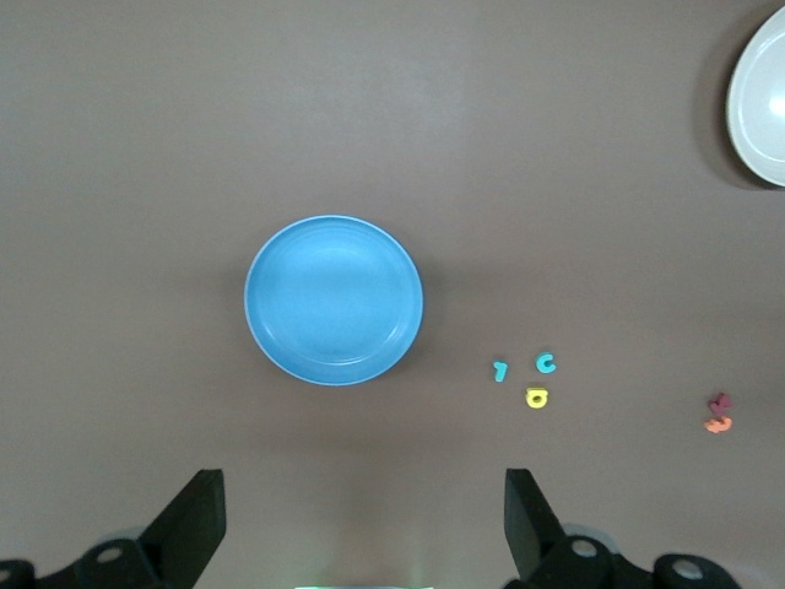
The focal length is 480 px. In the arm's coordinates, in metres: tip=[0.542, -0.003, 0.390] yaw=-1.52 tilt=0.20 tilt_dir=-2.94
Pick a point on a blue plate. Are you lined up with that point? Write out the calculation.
Blue plate: pixel (334, 288)
Going straight down, the gripper lands at: (375, 256)
Offset right in the image ≈ -0.050 m
Offset up in the image ≈ -0.037 m
Image right, in the arm's axes = (cos(yaw), sin(yaw)) = (cos(-1.52), sin(-1.52)) = (0.051, -0.999)
Image up, in the arm's axes = (-sin(yaw), cos(yaw)) = (0.999, 0.051)
Move = offset right * image right + offset up * image up = -0.050 * (0.051, -0.999) + (-0.037) * (0.999, 0.051) = (-0.040, 0.048) m
Target = tip + move = (0.542, -0.003) + (-0.040, 0.048) = (0.502, 0.045) m
Distance to move = sqrt((-0.040)^2 + 0.048^2) = 0.062 m
Lined up (within 0.02 m)? 0.062 >= 0.02, so no
